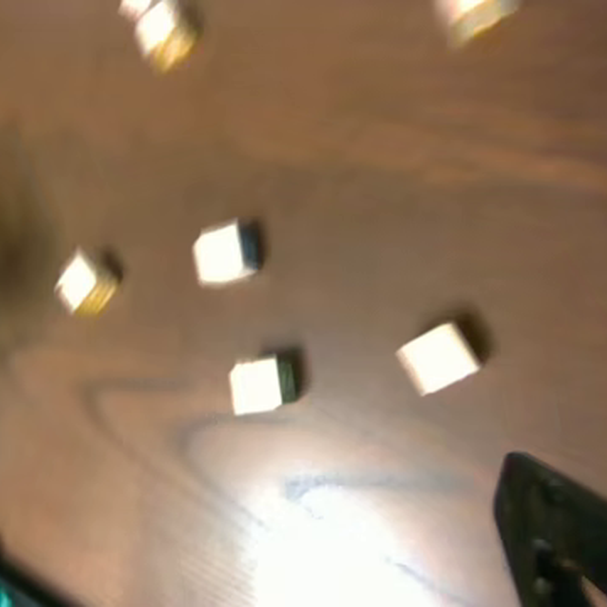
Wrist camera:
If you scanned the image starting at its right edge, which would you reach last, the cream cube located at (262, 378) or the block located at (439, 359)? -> the cream cube
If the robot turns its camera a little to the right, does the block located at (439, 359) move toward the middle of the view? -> yes
